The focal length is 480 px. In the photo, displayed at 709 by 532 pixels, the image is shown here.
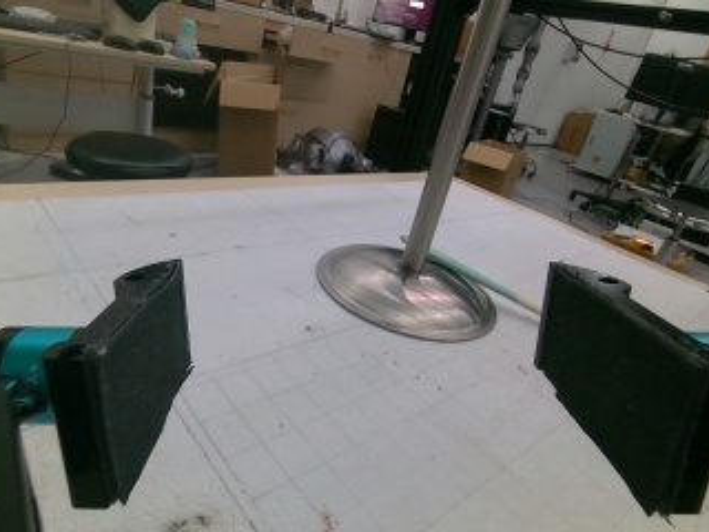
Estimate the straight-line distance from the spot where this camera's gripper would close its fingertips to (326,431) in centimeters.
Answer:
14.6

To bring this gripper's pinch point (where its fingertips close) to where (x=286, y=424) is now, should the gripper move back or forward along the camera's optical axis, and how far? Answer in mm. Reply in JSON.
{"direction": "forward", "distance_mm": 122}

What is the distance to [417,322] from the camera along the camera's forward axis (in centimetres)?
34.8

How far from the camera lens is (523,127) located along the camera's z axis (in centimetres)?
396.5

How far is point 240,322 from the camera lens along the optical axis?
0.303 metres

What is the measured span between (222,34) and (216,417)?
277.6 centimetres

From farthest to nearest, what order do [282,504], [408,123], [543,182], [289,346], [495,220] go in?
1. [543,182]
2. [408,123]
3. [495,220]
4. [289,346]
5. [282,504]

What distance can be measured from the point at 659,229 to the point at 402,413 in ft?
10.979

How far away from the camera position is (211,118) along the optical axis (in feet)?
8.897

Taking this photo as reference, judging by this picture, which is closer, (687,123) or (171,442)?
(171,442)

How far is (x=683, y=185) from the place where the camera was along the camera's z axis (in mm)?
3066

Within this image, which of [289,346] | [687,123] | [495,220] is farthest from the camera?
[687,123]

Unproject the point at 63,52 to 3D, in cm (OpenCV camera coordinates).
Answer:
(-83.3, -61.2, 130.5)

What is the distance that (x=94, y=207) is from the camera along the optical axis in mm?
399

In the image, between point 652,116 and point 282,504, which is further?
point 652,116

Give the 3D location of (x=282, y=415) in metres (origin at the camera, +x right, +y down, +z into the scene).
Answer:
(-0.037, 0.076, 0.241)

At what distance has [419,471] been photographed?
231 millimetres

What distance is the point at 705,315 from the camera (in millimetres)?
507

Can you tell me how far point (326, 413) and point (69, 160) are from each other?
1.175 meters

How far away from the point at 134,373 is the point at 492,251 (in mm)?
495

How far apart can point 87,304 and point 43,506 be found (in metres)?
0.137

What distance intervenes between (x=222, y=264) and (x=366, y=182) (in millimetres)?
343

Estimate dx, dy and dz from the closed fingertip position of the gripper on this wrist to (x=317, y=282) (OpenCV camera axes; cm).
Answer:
(-3.0, 0.6, 26.2)

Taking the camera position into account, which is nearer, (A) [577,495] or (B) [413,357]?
(A) [577,495]

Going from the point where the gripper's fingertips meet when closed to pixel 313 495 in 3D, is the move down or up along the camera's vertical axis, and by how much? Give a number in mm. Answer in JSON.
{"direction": "down", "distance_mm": 91}

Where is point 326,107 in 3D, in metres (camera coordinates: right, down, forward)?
(-0.187, -1.038, 3.146)

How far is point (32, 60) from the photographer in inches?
73.69
